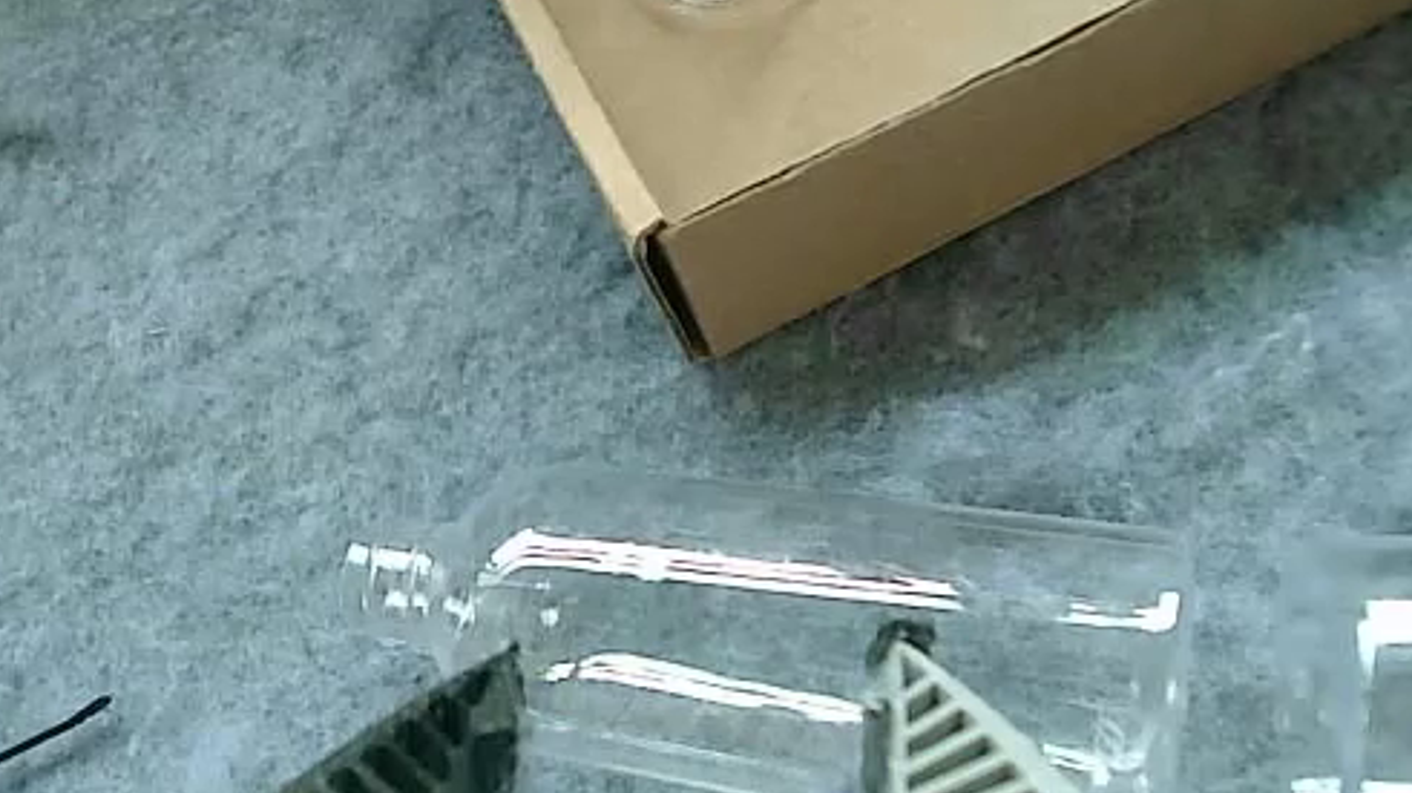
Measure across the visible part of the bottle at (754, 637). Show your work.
True span ≈ 12.8 cm
Edges: (344, 579), (1181, 698)
Apparent span = √((1181 − 344)² + (698 − 579)²) = 845 px
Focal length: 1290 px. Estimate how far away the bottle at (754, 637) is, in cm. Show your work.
Depth = focal length × true span ÷ apparent span = 1290 × 12.8 ÷ 845 = 19.5 cm
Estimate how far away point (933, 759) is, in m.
0.11
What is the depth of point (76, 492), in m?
0.24
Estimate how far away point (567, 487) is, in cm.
21.1
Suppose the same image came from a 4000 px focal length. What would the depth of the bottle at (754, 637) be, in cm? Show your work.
Depth = focal length × true span ÷ apparent span = 4000 × 12.8 ÷ 845 = 60.6 cm
